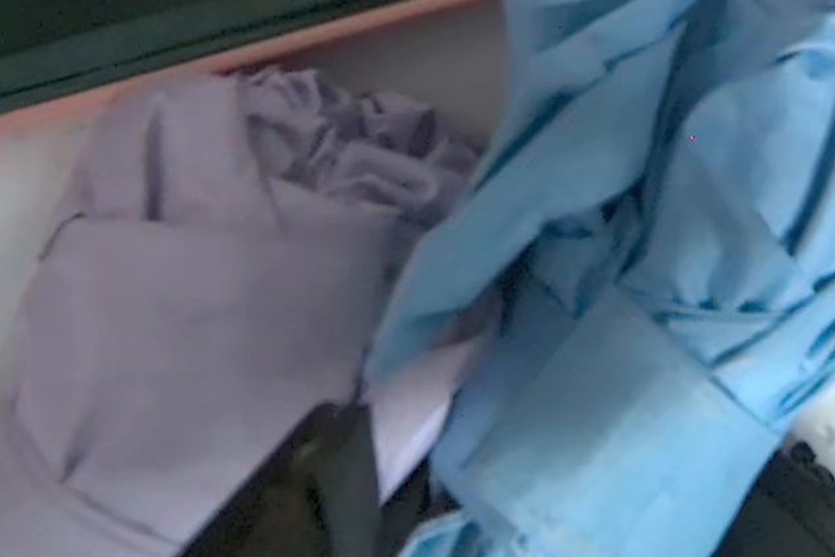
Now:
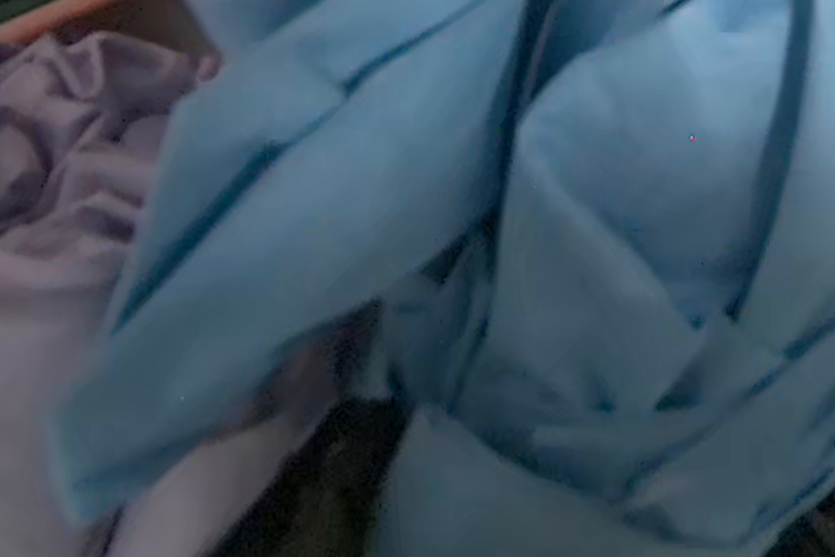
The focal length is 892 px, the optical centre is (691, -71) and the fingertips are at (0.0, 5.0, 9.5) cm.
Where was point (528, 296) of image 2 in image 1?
[674, 228]
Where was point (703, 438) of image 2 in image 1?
[761, 337]
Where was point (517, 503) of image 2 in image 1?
[654, 357]
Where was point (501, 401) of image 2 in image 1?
[647, 295]
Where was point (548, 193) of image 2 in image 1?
[703, 161]
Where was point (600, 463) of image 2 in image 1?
[703, 342]
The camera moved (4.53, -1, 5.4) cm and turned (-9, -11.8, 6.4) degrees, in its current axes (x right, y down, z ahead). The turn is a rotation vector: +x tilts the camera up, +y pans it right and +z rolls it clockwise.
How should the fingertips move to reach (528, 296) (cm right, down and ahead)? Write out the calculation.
Match in image 1: (674, 228)
Lens distortion: small
Without the rotation = (674, 228) rotated by (9, 11.8, -6.4) degrees = (882, 73)
Disparity in x = 882 − 528 = 354 px
Pixels from centre = 882 − 691 = 191 px
Depth = (focal length × move right − pixels from centre × move ahead) / disparity = (892 × 4.53 − 191 × 5.4) / 354 = (4040.76 − 1031.4) / 354 = 3009.36 / 354 = 8.5 cm
Right of the camera ≈ -1.6 cm
Down from the camera ≈ 3.3 cm
From the fingertips = (right, down, depth) − fingertips = (-1.6, 3.3, 8.5) − (0.0, 5.0, 9.5) = (-1.6, -1.7, -1.0) cm
Between the fingers? no
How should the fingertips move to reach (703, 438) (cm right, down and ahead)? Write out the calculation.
Match in image 1: (761, 337)
Lens distortion: small
Without the rotation = (761, 337) rotated by (9, 11.8, -6.4) degrees = (980, 171)
Disparity in x = 980 − 703 = 277 px
Pixels from centre = 980 − 691 = 289 px
Depth = (focal length × move right − pixels from centre × move ahead) / disparity = (892 × 4.53 − 289 × 5.4) / 277 = (4040.76 − 1560.6) / 277 = 2480.16 / 277 = 9.0 cm
Right of the camera ≈ 0.1 cm
Down from the camera ≈ 4.8 cm
From the fingertips = (right, down, depth) − fingertips = (0.1, 4.8, 9.0) − (0.0, 5.0, 9.5) = (0.1, -0.2, -0.5) cm
Between the fingers? yes
